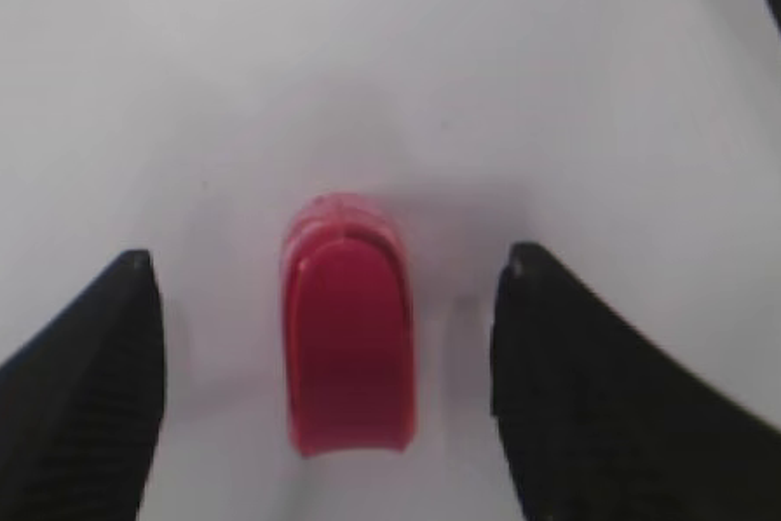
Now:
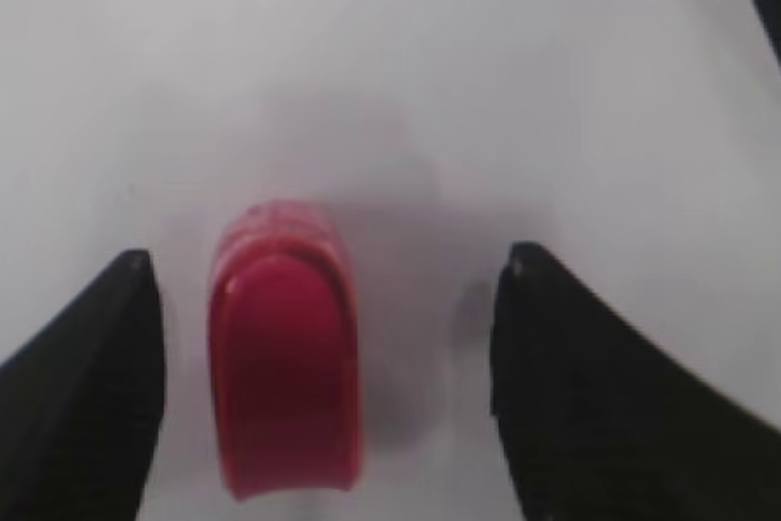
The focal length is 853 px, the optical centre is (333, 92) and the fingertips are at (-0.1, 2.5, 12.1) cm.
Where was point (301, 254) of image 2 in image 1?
[365, 237]
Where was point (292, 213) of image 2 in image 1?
[353, 203]
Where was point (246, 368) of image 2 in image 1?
[316, 336]
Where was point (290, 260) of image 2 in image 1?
[355, 243]
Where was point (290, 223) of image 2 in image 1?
[353, 212]
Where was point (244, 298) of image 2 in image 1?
[315, 276]
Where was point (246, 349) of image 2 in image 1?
[315, 321]
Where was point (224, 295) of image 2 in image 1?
[296, 272]
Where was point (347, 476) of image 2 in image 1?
[403, 438]
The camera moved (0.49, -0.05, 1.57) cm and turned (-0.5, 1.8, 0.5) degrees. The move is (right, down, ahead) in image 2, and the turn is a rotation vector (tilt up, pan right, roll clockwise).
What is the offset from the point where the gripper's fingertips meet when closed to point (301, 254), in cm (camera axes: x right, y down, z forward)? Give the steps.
Match in image 1: (365, 237)
Lens distortion: small
Without the rotation = (365, 237) rotated by (0.5, -1.8, -0.5) degrees = (339, 229)
Disparity in x = 339 - 301 = 38 px
Pixels from centre = 339 - 333 = 6 px
Depth = (focal length * move right - pixels from centre * move ahead) / disparity = (853 * 0.49 - 6 * 1.57) / 38 = (417.97 - 9.42) / 38 = 408.55 / 38 = 10.8 cm
Right of the camera = (x - centre x) * depth / focal length = (301 - 333) * 10.8 / 853 = -0.4 cm
Down from the camera = (y - centre y) * depth / focal length = (254 - 92) * 10.8 / 853 = 2.1 cm
From the fingertips = (right, down, depth) - fingertips = (-0.4, 2.1, 10.8) - (-0.1, 2.5, 12.1) = (-0.3, -0.4, -1.3) cm
Is that point where the fingertips would close? yes
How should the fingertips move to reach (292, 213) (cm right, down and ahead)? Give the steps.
Match in image 1: (353, 203)
Lens distortion: small
Without the rotation = (353, 203) rotated by (0.5, -1.8, -0.5) degrees = (327, 195)
Disparity in x = 327 - 292 = 35 px
Pixels from centre = 327 - 333 = -6 px
Depth = (focal length * move right - pixels from centre * move ahead) / disparity = (853 * 0.49 - (-6) * 1.57) / 35 = (417.97 - (-9.42)) / 35 = 427.39 / 35 = 12.2 cm
Right of the camera = (x - centre x) * depth / focal length = (292 - 333) * 12.2 / 853 = -0.6 cm
Down from the camera = (y - centre y) * depth / focal length = (213 - 92) * 12.2 / 853 = 1.7 cm
From the fingertips = (right, down, depth) - fingertips = (-0.6, 1.7, 12.2) - (-0.1, 2.5, 12.1) = (-0.5, -0.8, 0.1) cm
Is that point where the fingertips would close? yes
